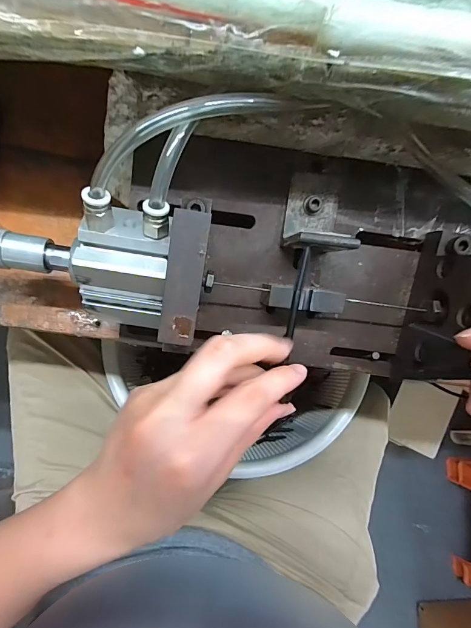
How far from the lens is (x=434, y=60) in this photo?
17.3 centimetres

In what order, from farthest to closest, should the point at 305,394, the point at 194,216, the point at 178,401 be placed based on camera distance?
the point at 305,394
the point at 194,216
the point at 178,401

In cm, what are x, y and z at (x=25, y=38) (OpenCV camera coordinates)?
(-9.4, -11.8, 15.8)

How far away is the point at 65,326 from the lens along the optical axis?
10.43 inches

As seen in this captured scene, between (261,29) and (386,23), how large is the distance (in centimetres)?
5.1

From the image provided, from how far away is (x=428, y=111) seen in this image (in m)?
0.19

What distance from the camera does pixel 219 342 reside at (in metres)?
0.15

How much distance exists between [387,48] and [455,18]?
0.093 ft

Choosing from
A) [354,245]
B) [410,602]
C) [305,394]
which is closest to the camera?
[354,245]

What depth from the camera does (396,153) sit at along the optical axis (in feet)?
0.90

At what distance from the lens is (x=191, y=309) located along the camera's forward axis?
186 millimetres

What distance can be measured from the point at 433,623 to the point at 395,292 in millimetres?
1163

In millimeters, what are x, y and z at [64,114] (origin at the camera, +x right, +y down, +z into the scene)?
(-151, -169, 308)

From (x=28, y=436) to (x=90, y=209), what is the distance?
0.33 metres

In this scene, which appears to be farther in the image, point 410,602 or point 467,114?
point 410,602

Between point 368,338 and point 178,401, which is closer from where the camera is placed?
point 178,401

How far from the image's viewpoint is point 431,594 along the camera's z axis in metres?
0.99

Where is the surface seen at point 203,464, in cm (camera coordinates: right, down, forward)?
(-1.4, 6.4, 13.7)

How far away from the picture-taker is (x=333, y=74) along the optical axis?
0.575ft

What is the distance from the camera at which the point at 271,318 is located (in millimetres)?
262

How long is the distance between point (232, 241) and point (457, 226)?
0.16 metres

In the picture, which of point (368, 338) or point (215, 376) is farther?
point (368, 338)

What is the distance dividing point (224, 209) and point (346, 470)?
14.54 inches
